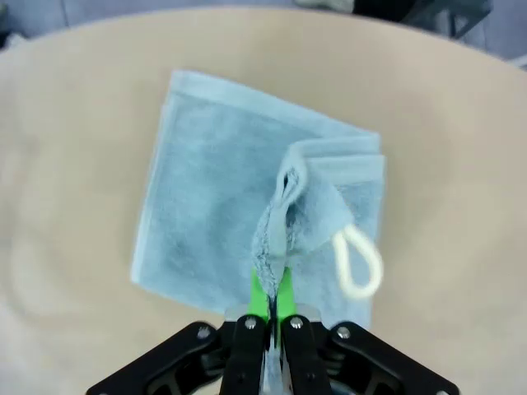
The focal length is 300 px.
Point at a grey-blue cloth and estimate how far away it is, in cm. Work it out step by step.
Position in the image: (224, 214)
Endpoints: (149, 180), (377, 227)
Span in the image = sqrt((377 - 149)^2 + (227 - 180)^2) = 233 px
Physical span: about 19.7 cm
Depth = focal length * physical span / span in the image = 300 * 19.7 / 233 = 25.4 cm
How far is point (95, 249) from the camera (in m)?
0.24
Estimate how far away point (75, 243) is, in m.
0.24
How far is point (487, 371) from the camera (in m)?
0.29
